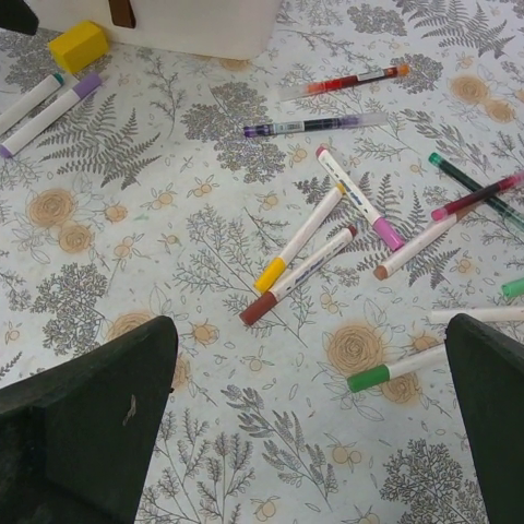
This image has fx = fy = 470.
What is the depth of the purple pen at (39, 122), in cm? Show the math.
Real size ≈ 12.3 cm
Opposite edges: (0, 155), (98, 75)
Size in the image = √((98 − 0)² + (155 − 75)²) = 127 px
Depth = focal length × real size / size in the image = 470 × 12.3 / 127 = 45.5 cm
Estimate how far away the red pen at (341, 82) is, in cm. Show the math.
Real size ≈ 14.2 cm
Opposite edges: (279, 95), (408, 69)
Size in the image = √((408 − 279)² + (95 − 69)²) = 132 px
Depth = focal length × real size / size in the image = 470 × 14.2 / 132 = 50.6 cm
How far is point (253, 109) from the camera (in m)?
0.473
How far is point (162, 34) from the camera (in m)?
0.485
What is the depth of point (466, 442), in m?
0.340
